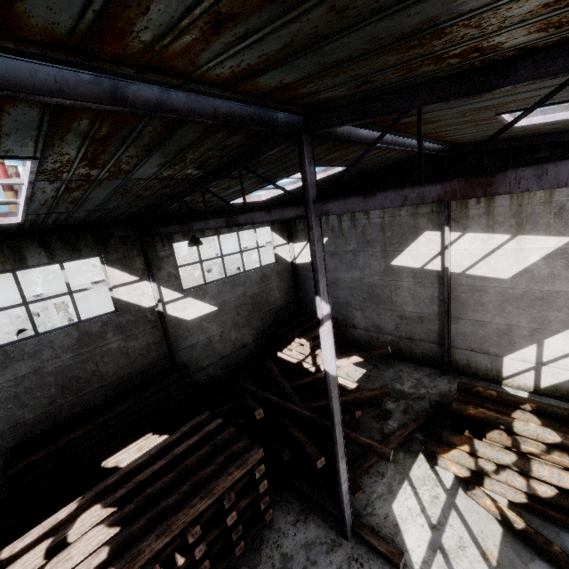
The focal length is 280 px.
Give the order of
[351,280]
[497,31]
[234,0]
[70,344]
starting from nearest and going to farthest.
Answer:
[234,0] < [497,31] < [70,344] < [351,280]

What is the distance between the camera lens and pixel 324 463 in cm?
723

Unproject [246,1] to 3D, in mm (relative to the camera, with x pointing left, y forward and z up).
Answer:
(223, 1676, 1668)

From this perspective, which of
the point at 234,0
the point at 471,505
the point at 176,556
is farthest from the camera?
the point at 471,505

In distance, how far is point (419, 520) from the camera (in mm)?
6664

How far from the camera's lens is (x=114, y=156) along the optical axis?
4371 mm

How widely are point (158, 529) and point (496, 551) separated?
6832 millimetres

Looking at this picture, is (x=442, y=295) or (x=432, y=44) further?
(x=442, y=295)

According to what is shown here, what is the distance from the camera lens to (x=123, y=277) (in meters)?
10.1

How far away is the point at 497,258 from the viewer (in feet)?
31.9

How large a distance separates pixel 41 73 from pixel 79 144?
169cm

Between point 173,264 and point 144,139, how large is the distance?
7843 mm

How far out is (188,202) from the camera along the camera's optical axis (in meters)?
9.35

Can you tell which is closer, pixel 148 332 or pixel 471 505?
pixel 471 505

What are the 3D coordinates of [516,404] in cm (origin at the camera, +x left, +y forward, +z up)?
(-586, 718, -302)

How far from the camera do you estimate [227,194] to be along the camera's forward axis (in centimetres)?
943

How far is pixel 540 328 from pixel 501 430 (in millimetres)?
4531

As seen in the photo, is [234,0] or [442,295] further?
[442,295]

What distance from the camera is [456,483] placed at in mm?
7387

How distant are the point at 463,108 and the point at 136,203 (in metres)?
7.69

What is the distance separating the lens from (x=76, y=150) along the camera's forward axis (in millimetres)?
3881

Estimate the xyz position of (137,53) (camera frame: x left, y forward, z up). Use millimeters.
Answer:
(1132, 2189, 1776)

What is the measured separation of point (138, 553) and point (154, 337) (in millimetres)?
7050
